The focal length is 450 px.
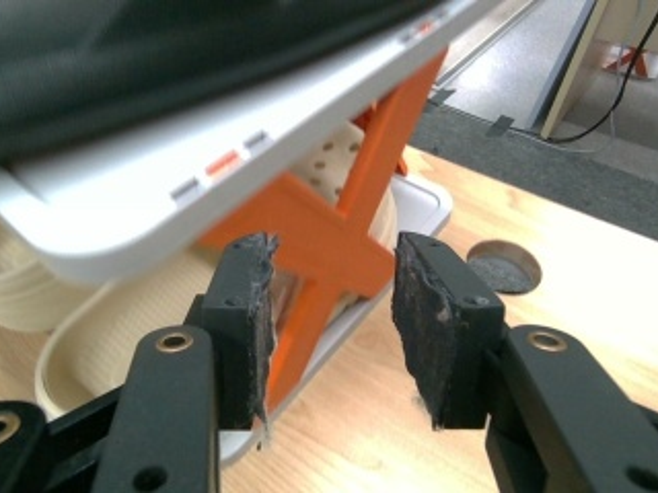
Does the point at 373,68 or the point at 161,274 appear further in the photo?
the point at 161,274

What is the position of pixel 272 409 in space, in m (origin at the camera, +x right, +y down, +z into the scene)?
(-0.030, 0.087, 0.236)

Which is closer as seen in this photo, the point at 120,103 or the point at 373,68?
the point at 120,103

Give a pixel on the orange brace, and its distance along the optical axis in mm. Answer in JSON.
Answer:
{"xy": [346, 237], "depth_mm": 204}

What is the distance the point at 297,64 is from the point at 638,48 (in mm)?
1415

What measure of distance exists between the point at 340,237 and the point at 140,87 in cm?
10.3

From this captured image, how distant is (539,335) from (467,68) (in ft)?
6.45

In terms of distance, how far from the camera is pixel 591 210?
4.199 feet

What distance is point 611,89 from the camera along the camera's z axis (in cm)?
170.6

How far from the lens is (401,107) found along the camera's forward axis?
0.608 feet

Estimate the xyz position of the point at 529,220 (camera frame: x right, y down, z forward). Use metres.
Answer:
(0.151, -0.020, 0.350)

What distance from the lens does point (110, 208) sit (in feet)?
0.36

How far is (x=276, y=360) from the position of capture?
0.22 meters

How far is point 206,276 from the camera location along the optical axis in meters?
0.26

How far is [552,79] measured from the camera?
1.44 metres

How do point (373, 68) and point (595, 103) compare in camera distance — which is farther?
point (595, 103)

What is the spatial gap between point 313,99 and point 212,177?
0.153 feet

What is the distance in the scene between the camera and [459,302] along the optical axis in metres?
0.07
